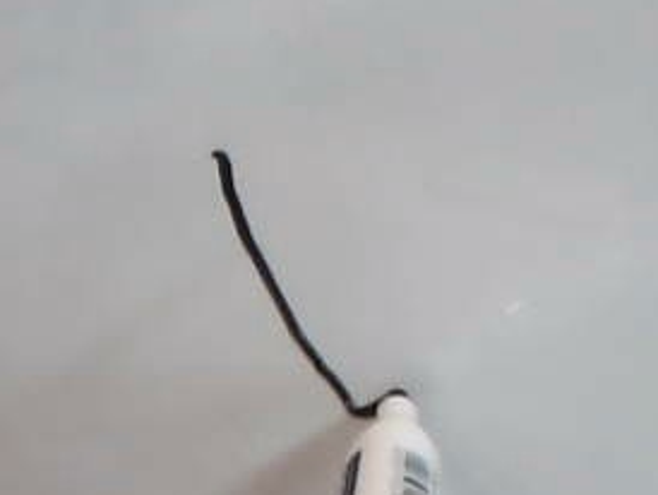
measured depth of the point at (x=198, y=58): 17.8 cm
straight-line distance the point at (x=78, y=455) to the point at (x=495, y=323): 8.7 cm
real distance the point at (x=198, y=58) to the point at (x=325, y=162): 2.6 cm
lens-to-point at (x=20, y=390) distance: 21.1 cm
depth of the point at (x=495, y=323): 17.3 cm
the point at (x=279, y=22) camera depth: 17.1 cm
